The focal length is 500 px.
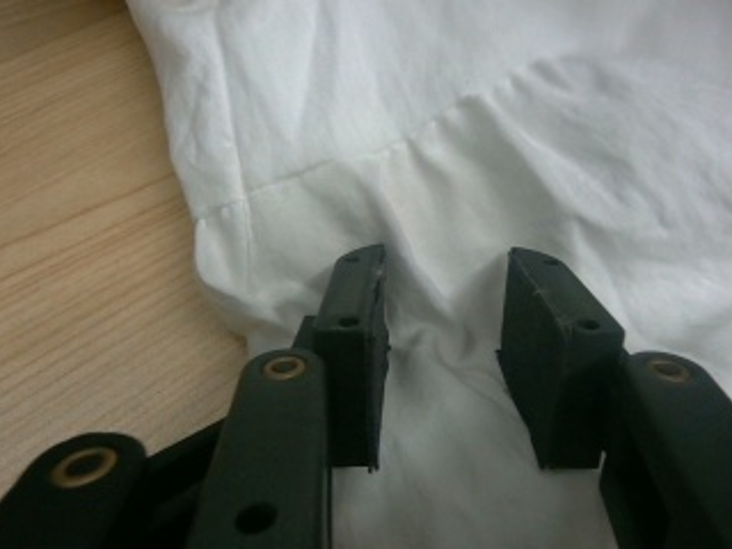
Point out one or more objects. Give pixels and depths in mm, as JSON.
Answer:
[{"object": "garment", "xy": [557, 172], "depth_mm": 129}]

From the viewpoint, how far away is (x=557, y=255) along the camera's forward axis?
4.65 inches

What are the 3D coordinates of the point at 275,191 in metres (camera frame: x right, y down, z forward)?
(-0.021, -0.020, 0.120)

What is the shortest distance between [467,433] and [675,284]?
0.07 metres

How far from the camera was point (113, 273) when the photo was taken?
0.396 ft

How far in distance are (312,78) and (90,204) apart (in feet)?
0.22

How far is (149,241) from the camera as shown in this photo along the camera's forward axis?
125 mm

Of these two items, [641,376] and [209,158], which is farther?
[209,158]

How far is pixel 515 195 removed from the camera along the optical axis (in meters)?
0.13

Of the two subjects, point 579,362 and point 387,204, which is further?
point 387,204

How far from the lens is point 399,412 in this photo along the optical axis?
3.89 inches

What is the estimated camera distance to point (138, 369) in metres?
0.11

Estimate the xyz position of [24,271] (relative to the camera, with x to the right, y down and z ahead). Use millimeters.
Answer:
(-79, -1, 120)

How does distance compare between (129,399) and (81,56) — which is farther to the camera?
(81,56)

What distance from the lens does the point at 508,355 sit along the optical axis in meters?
0.10

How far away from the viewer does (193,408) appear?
0.11 metres

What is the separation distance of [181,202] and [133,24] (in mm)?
79

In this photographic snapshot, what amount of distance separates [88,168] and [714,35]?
0.21m
